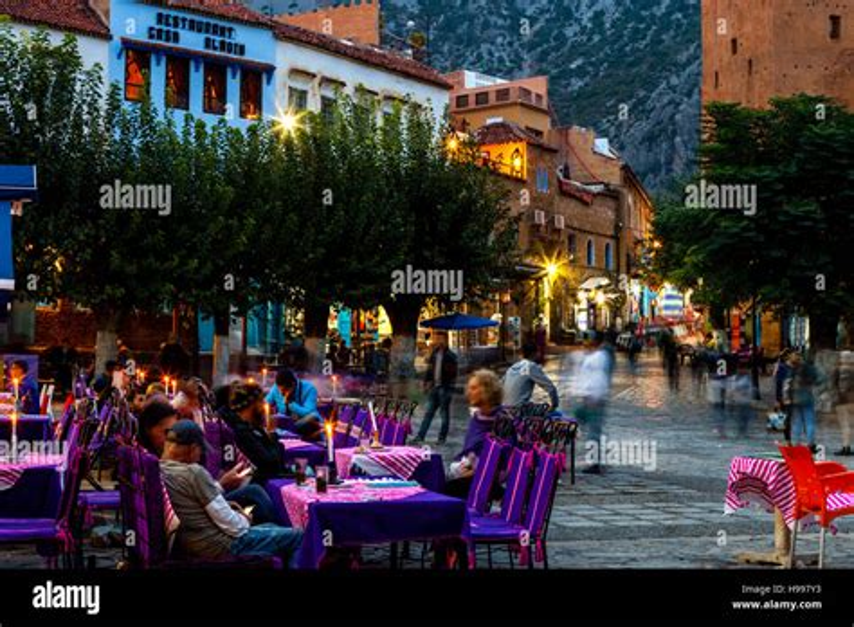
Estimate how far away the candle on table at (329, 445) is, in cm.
821.1
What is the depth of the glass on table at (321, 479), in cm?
787.5
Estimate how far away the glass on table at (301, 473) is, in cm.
835.2
